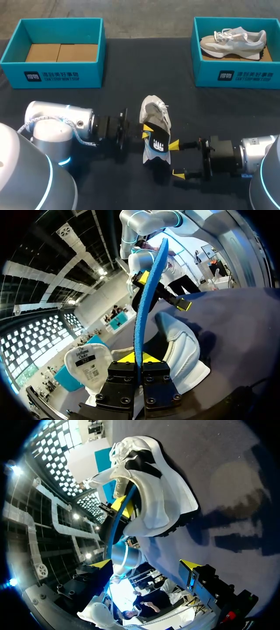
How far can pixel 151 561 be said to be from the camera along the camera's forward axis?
730 mm

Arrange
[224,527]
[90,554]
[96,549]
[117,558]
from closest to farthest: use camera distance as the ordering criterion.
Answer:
[224,527]
[117,558]
[90,554]
[96,549]

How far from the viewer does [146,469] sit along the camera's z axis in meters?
0.124

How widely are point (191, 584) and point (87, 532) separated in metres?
7.683

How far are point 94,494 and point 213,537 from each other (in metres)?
7.411

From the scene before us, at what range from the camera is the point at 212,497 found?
10.0 cm

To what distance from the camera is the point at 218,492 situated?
3.45 inches

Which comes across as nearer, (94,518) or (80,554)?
(80,554)

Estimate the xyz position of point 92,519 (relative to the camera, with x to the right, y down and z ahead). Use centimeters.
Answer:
(-486.8, -76.1, 726.7)

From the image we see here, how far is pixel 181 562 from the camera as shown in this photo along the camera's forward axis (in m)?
0.102

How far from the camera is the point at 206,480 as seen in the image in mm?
96

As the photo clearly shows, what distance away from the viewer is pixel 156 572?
11.487 feet

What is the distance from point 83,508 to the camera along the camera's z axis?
613.5 centimetres

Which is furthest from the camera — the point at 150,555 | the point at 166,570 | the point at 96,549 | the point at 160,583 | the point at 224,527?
the point at 96,549

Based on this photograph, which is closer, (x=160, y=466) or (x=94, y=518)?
(x=160, y=466)

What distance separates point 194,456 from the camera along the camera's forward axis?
0.090 meters

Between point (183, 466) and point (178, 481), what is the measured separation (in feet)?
0.102

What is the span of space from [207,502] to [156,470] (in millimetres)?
94

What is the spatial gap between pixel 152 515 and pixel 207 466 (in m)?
0.105

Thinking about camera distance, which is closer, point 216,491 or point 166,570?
point 216,491

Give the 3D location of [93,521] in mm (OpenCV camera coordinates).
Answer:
(-4715, -525, 7356)

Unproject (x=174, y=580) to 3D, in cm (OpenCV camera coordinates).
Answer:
(13.8, 25.9, 38.3)

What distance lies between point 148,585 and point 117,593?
2192 mm
